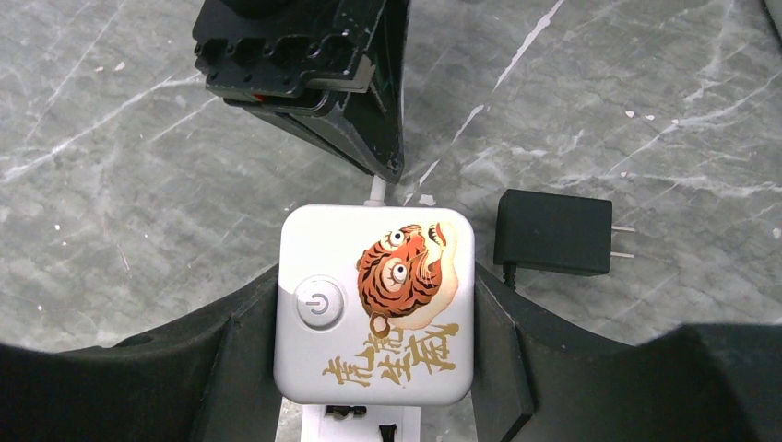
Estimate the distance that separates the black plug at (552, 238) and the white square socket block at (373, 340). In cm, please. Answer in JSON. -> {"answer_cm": 10.8}
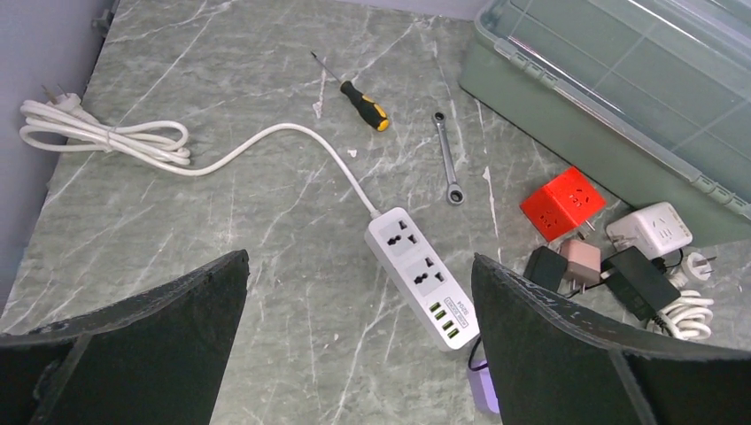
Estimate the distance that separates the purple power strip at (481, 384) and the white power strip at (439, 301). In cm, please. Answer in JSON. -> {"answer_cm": 8.8}
